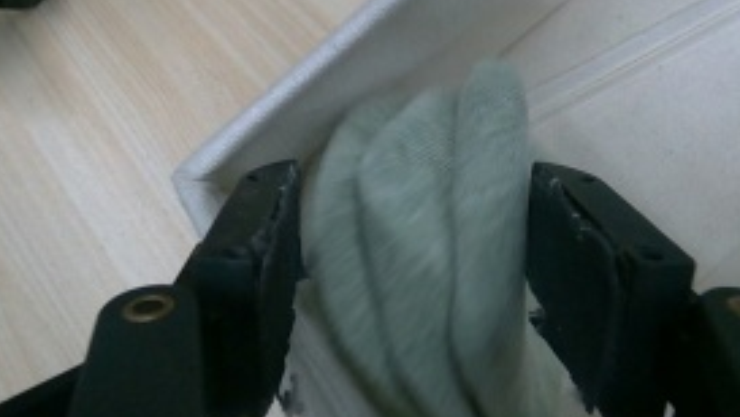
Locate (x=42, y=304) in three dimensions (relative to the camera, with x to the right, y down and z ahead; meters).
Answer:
(-0.122, 0.036, 0.220)

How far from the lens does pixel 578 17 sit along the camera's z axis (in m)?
0.202

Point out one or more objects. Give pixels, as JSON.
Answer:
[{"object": "folded grey-green cloth", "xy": [418, 242]}]

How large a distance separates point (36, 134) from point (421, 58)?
0.169m

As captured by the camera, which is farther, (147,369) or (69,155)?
(69,155)

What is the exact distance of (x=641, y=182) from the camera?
19.5 cm

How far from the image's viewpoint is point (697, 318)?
0.069 m

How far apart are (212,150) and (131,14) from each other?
15.9cm

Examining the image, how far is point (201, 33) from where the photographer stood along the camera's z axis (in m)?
0.231

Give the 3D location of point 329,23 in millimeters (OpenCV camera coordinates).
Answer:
(-16, -72, 224)

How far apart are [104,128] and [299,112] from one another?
14.4 centimetres

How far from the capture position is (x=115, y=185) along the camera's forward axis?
223mm

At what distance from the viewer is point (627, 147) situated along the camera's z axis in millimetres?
196

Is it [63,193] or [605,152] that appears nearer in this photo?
[605,152]

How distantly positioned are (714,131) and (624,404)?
151 millimetres

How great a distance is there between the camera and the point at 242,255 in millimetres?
73

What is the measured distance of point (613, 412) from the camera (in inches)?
3.05
